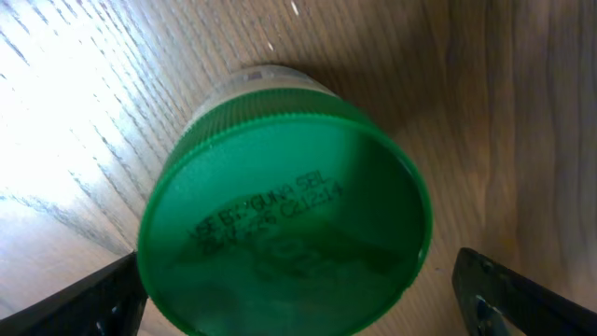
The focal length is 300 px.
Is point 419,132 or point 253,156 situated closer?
point 253,156

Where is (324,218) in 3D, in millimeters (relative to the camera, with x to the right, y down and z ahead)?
(7, 13, 75)

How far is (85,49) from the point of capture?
0.117 metres

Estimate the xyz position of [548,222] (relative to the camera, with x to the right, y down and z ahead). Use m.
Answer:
(0.167, 0.037, 0.198)

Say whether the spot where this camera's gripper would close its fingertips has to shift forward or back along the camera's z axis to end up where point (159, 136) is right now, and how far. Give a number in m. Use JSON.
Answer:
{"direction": "forward", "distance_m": 0.040}

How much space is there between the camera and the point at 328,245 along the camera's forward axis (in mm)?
78

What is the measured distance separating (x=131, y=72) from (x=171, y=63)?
0.016m

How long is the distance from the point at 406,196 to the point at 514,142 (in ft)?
0.440

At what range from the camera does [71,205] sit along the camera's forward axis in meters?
0.141

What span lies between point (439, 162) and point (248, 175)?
131 mm

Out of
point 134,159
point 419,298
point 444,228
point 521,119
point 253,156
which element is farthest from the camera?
point 419,298

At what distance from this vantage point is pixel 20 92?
0.390 feet

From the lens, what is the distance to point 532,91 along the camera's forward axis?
156mm

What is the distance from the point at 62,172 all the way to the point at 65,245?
40 millimetres

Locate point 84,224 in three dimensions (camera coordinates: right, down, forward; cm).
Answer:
(-10.3, 2.8, 14.5)

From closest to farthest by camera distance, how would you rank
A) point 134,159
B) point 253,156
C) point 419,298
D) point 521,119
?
1. point 253,156
2. point 134,159
3. point 521,119
4. point 419,298

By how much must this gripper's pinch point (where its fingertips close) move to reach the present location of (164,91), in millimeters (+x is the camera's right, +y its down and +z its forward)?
(-55, -66, 33)

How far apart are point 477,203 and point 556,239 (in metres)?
0.079

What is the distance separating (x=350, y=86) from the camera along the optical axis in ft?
0.458

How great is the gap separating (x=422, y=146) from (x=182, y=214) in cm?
13.0

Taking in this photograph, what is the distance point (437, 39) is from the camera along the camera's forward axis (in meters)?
0.138

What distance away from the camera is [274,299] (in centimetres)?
8.2

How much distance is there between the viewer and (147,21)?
116mm

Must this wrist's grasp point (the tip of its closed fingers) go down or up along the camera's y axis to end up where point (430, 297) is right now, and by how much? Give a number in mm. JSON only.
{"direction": "down", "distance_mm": 55}

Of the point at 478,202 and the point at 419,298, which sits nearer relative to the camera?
the point at 478,202

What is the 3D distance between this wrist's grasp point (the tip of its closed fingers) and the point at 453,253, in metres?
0.144

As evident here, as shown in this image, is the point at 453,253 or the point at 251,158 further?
the point at 453,253
